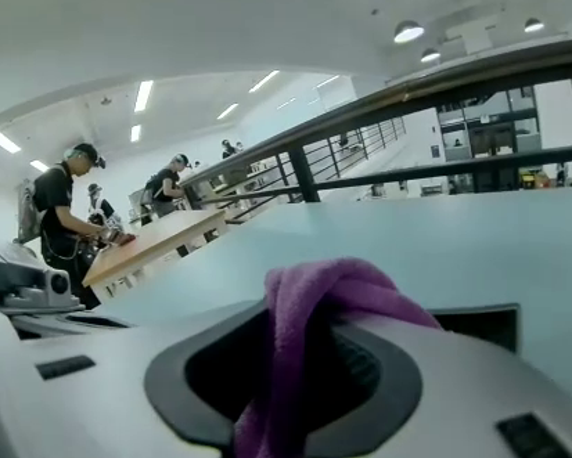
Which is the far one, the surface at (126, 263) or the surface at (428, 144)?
The surface at (428, 144)

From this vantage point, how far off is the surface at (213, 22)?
1.58 metres

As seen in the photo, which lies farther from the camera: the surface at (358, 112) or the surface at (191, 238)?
The surface at (191, 238)

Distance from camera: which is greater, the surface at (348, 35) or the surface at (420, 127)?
The surface at (420, 127)

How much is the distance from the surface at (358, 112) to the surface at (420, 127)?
6.43 metres

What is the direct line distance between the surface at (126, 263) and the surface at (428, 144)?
7.03 metres

